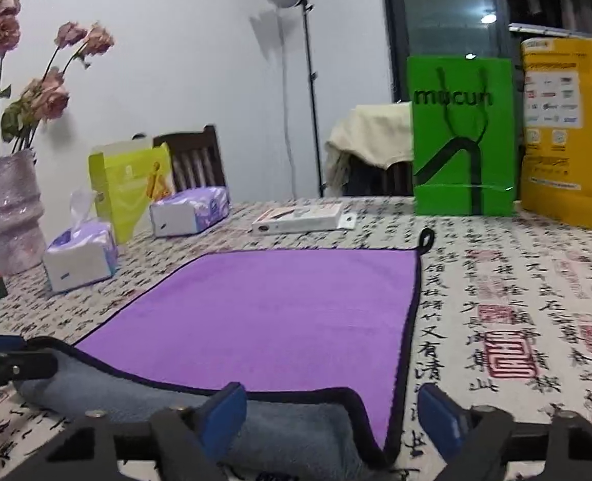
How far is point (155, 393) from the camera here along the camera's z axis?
18.6cm

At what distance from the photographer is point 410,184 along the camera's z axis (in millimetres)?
1452

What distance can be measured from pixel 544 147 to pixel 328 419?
1.866ft

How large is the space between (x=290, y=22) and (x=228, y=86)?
0.56m

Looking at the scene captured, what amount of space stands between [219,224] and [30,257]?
0.41 meters

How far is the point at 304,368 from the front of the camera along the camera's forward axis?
0.24 metres

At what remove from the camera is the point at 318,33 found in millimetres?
1782

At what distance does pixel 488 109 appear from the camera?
0.53m

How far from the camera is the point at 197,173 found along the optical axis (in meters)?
1.35

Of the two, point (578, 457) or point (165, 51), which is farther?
point (165, 51)

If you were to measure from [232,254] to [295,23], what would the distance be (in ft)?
5.57

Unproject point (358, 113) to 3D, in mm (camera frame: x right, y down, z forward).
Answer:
(234, -507, 1439)

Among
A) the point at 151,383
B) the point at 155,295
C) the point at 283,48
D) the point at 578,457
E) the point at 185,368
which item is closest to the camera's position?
the point at 578,457

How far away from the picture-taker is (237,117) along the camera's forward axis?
1.61 m

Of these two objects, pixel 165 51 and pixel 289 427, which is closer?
pixel 289 427

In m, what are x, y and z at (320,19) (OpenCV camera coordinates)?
(0.098, -1.173, 1.767)

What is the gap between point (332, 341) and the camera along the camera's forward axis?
26.6cm

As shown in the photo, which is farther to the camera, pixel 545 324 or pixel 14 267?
pixel 14 267

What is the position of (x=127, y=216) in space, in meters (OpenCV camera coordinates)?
(-0.333, -0.056, 0.705)

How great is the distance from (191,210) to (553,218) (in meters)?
0.61

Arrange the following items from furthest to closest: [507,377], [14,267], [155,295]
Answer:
[14,267] > [155,295] > [507,377]

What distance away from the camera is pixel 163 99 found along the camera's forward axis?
3.919 ft

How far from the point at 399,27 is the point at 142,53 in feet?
4.66
